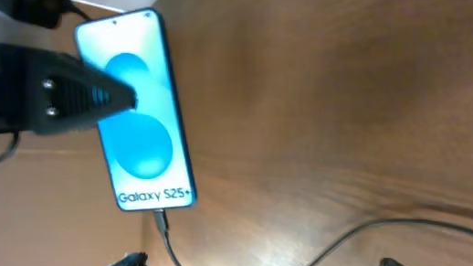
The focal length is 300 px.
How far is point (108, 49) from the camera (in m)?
0.231
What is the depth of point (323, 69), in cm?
32.3
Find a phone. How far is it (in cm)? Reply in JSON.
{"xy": [121, 44], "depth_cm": 22.9}
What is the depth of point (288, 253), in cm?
37.5
